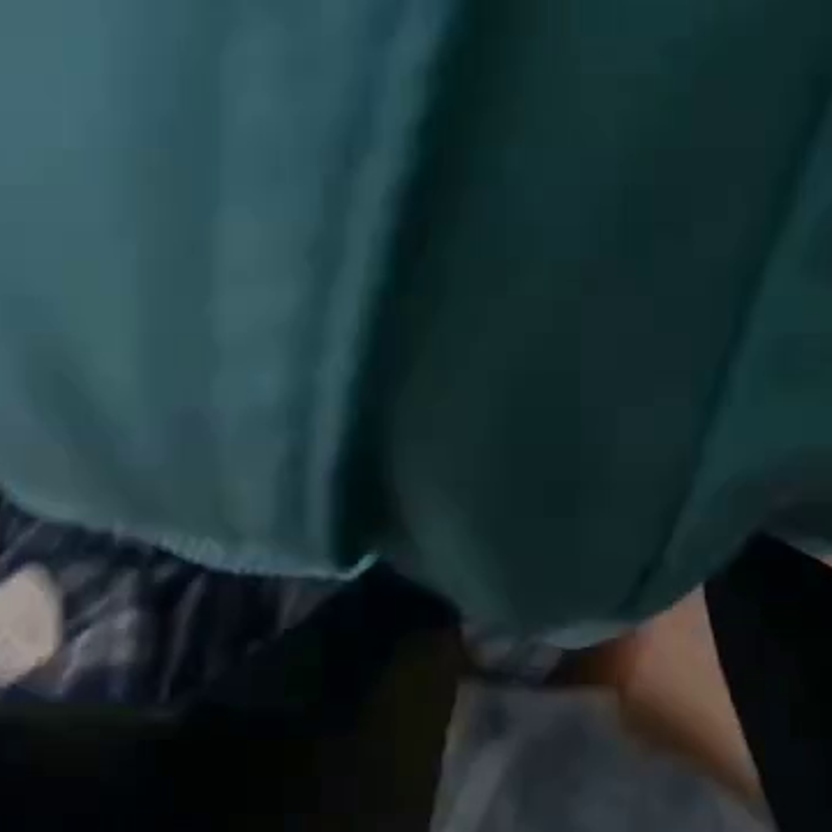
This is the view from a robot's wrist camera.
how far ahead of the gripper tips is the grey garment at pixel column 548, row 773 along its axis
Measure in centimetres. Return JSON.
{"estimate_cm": 7.5}

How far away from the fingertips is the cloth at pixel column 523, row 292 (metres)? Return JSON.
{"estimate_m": 0.059}

